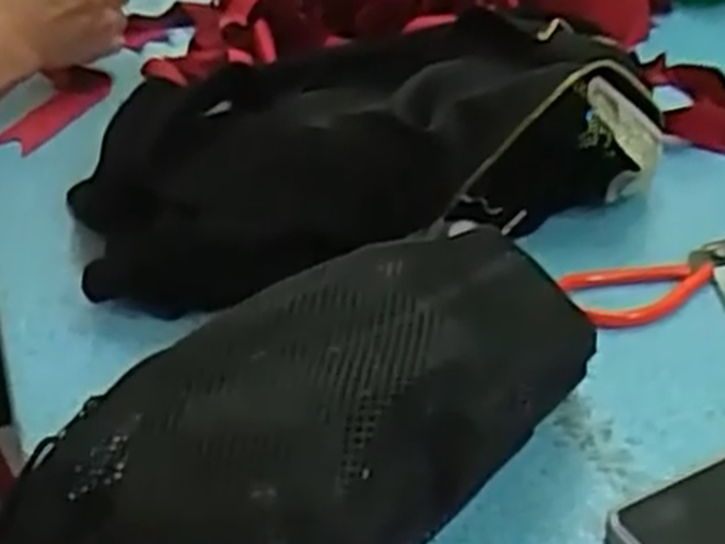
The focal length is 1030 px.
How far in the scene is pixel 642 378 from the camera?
495 millimetres

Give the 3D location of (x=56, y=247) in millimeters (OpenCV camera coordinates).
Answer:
(-183, -14, 625)

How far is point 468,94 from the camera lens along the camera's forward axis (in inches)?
22.65

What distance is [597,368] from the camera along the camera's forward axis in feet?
1.63

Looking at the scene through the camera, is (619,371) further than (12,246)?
No

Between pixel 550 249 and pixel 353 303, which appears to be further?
pixel 550 249

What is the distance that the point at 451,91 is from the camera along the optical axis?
57.6cm

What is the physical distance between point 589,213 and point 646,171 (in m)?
0.04

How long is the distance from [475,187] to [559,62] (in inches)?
3.32

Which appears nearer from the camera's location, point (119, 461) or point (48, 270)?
point (119, 461)

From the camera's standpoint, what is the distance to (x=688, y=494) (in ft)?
1.37

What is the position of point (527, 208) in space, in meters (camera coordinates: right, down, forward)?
(0.098, -0.037, 0.615)

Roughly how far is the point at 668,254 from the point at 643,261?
0.052 ft

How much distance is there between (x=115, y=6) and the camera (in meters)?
0.79

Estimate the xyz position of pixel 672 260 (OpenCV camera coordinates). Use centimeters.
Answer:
(17.2, -0.6, 57.3)

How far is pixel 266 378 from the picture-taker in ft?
1.28

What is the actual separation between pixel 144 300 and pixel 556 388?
0.810 ft

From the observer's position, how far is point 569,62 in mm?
590

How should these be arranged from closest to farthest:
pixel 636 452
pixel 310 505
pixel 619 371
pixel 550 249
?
1. pixel 310 505
2. pixel 636 452
3. pixel 619 371
4. pixel 550 249

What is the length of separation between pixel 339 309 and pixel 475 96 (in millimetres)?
217

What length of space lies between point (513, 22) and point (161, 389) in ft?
1.09

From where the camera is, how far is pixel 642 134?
0.61m

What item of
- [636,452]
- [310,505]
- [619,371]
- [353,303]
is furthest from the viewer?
[619,371]
